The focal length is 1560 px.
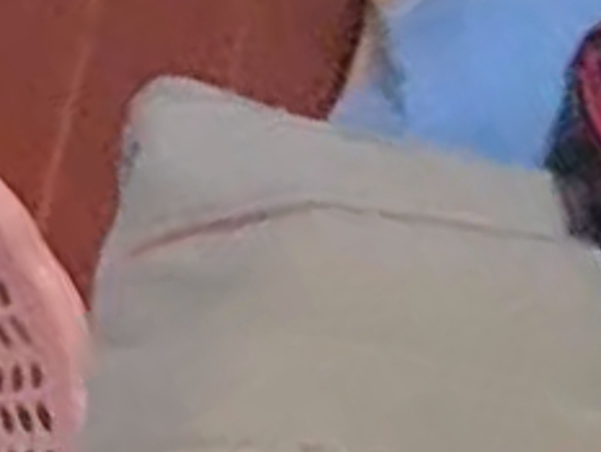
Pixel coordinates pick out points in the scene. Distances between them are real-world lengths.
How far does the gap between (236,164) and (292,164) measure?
1.9 cm

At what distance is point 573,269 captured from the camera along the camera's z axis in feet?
1.700

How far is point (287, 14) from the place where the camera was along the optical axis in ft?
3.460

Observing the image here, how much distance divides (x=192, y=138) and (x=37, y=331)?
0.116 metres

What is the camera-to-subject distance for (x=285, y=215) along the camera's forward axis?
510 millimetres

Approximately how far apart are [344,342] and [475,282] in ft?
0.163

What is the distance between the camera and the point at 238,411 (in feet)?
1.548

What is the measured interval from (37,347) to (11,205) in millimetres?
59

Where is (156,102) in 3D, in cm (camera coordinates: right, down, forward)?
(-5.2, -4.4, 56.1)

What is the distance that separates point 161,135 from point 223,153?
0.029 m

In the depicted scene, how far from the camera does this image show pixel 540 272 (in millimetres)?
511

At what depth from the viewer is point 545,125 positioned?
570 millimetres

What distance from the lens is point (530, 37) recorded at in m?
0.584

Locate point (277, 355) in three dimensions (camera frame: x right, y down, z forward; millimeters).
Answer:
(-7, 40, 479)

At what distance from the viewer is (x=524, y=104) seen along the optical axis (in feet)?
1.886

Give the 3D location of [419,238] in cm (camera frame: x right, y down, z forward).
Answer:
(3.8, 0.4, 49.8)

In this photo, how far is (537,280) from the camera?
1.667 feet
